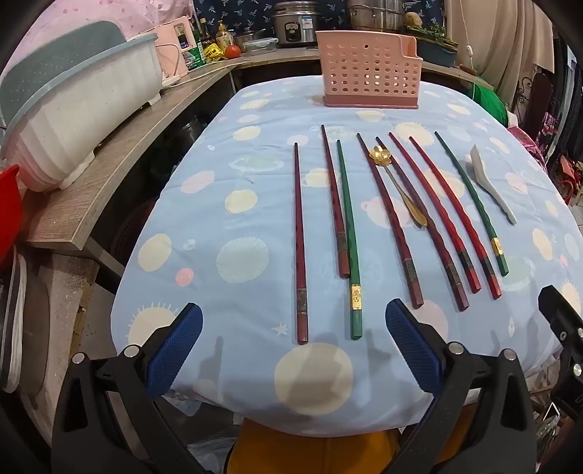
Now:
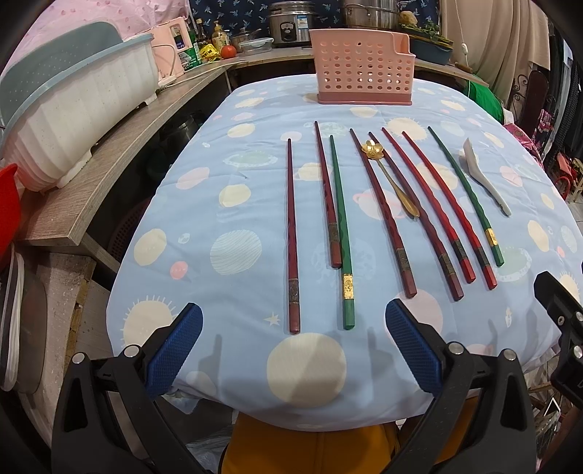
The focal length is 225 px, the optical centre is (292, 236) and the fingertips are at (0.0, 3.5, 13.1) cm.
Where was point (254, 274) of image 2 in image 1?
[261, 282]
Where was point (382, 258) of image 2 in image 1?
[389, 268]
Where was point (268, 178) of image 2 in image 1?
[275, 184]
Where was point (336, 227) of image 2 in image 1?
[345, 236]
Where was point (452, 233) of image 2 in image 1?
[459, 243]
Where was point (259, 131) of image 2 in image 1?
[265, 134]
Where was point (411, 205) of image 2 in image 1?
[419, 213]
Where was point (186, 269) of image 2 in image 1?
[191, 277]
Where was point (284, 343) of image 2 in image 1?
[291, 352]
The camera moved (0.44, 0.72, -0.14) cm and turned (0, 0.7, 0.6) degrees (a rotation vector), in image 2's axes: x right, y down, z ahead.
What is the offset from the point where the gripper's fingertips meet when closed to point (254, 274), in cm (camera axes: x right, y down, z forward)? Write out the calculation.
In image 1: (261, 282)
Lens distortion: small
With the camera's turn undone = (261, 282) rotated by (0, -0.7, -0.6) degrees = (259, 282)
Disparity in y = 282 - 274 = 8 px, too small to triangulate
Depth by eye ≈ 17.5 cm
Right of the camera = (x - centre x) · depth / focal length = (254 - 292) · 17.5 / 225 = -3.0 cm
Down from the camera = (y - centre y) · depth / focal length = (274 - 236) · 17.5 / 225 = 3.0 cm
From the fingertips = (right, down, depth) - fingertips = (-3.0, 3.0, 17.5) - (0.0, 3.5, 13.1) = (-3.0, -0.5, 4.4) cm
Between the fingers? no
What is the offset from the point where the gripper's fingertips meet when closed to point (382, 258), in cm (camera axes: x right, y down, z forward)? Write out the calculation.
In image 1: (389, 268)
Lens distortion: small
With the camera's turn undone = (389, 268) rotated by (0, -0.7, -0.6) degrees = (386, 267)
Disparity in y = 267 - 258 = 9 px, too small to triangulate
Depth by eye ≈ 16.8 cm
Right of the camera ≈ 7.1 cm
Down from the camera ≈ 1.8 cm
From the fingertips = (right, down, depth) - fingertips = (7.1, 1.8, 16.8) - (0.0, 3.5, 13.1) = (7.1, -1.7, 3.7) cm
Between the fingers? no
